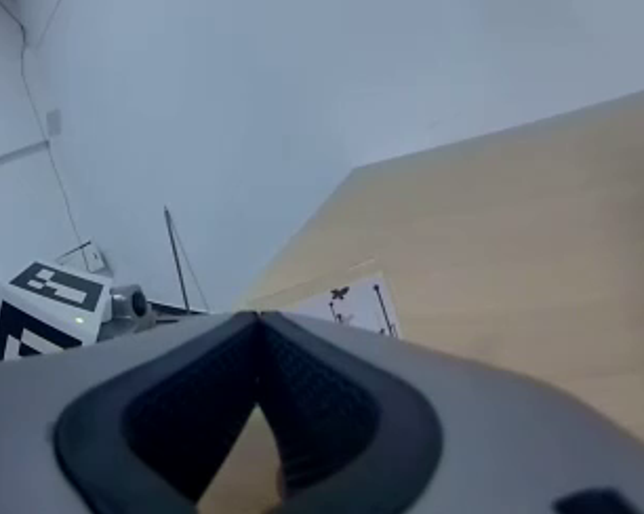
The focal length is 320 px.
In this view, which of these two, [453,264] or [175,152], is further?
[175,152]

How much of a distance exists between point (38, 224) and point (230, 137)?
1.630 m

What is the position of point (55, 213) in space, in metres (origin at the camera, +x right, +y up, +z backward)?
(-1.746, 0.186, -1.658)

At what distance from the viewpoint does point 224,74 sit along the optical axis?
34.90 inches

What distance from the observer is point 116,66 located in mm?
1033

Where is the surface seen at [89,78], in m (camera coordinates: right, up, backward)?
(-1.159, 0.844, -1.143)

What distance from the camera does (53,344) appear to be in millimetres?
128

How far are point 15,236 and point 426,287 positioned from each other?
7.567 ft

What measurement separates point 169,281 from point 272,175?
3.622 feet

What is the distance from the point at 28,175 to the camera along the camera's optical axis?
58.07 inches

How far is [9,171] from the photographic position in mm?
1371

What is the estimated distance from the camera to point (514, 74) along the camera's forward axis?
62.3 cm

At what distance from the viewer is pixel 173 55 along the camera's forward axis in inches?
35.63

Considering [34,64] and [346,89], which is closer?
[346,89]

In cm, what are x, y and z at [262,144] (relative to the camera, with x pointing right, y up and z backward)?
(-19.3, 36.8, -99.3)

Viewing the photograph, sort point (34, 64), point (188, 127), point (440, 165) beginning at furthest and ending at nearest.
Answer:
point (34, 64) → point (188, 127) → point (440, 165)

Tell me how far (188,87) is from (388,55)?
2.373ft

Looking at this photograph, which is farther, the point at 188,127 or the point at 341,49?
the point at 188,127

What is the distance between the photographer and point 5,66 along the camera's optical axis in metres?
1.171

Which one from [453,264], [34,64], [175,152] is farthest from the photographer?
[34,64]

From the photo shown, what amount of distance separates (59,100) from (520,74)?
7.357 feet

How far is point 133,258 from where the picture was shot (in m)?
1.852

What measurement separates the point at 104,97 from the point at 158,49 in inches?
20.55
